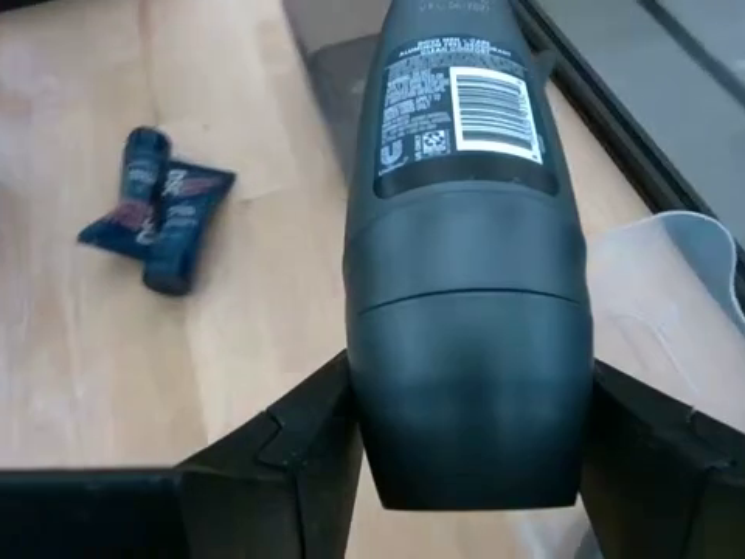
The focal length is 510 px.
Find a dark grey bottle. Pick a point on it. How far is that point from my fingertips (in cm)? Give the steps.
Where the fingertips would meet: at (458, 368), depth ≈ 10.9 cm
Dark grey bottle: at (471, 320), depth ≈ 7.9 cm
Forward = object depth − fingertip depth = 7.9 − 10.9 = -3.0 cm
Right of the fingertips ≈ -0.1 cm
Down from the fingertips ≈ -1.3 cm
Straight-line distance = √(forward² + right² + down²) = √((-3.0)² + (-0.1)² + (-1.3)²) = 3.3 cm
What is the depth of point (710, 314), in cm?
29.8
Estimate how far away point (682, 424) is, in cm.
6.9
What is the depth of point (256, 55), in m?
0.44
